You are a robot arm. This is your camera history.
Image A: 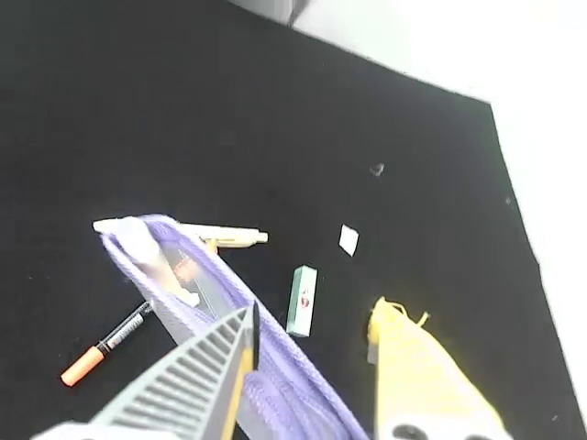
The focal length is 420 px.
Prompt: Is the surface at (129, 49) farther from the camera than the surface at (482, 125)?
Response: no

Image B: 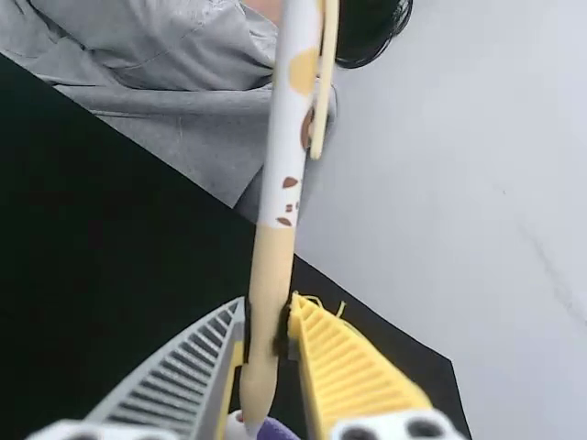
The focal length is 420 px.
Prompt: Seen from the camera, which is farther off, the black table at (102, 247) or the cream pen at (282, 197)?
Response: the black table

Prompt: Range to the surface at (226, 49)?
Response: 43.4 centimetres

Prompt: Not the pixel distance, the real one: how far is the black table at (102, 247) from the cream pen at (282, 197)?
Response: 25.3 centimetres

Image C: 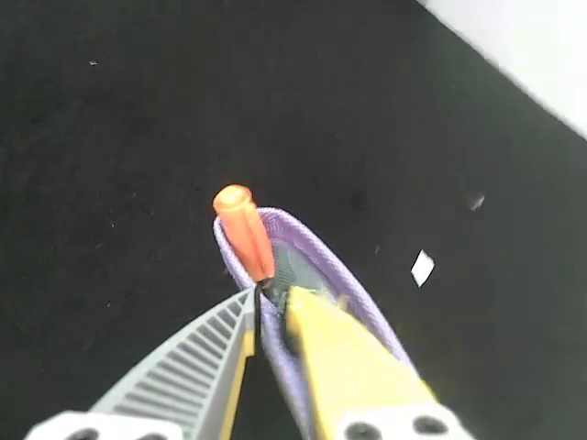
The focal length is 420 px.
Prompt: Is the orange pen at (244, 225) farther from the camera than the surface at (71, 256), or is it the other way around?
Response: the surface at (71, 256)

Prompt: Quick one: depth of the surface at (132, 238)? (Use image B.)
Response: 36.3 centimetres

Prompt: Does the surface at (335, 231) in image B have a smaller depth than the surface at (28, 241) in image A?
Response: no

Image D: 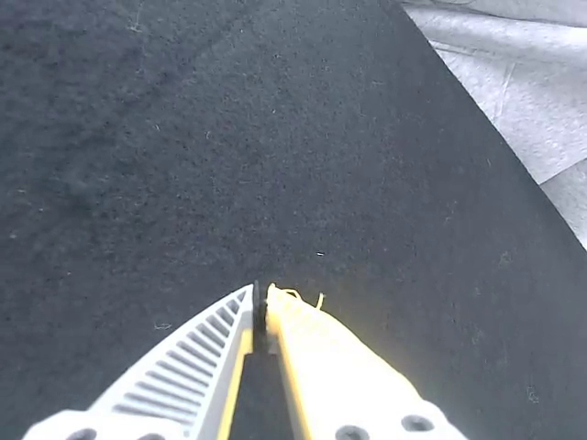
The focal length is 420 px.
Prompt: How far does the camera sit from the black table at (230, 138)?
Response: 20.8 centimetres

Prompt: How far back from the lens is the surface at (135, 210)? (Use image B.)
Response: 38.2 centimetres

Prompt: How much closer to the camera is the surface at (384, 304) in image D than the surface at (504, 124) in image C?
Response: 23.7 centimetres

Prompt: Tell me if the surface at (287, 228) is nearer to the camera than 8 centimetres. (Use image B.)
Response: no

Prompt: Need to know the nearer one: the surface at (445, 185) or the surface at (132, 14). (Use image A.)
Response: the surface at (132, 14)

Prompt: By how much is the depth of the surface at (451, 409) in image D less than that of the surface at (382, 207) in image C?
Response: 13.4 centimetres

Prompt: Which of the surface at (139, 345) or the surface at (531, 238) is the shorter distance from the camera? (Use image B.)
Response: the surface at (139, 345)

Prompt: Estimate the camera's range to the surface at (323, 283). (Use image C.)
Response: 18.0 centimetres

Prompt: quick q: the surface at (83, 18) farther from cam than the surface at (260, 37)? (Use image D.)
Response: no

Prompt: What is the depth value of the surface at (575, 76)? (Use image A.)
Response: 61.1 centimetres

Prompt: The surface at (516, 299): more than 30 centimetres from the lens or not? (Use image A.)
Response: yes

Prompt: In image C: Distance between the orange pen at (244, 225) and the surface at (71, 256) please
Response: 15.6 centimetres

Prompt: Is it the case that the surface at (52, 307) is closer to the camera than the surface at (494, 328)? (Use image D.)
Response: yes

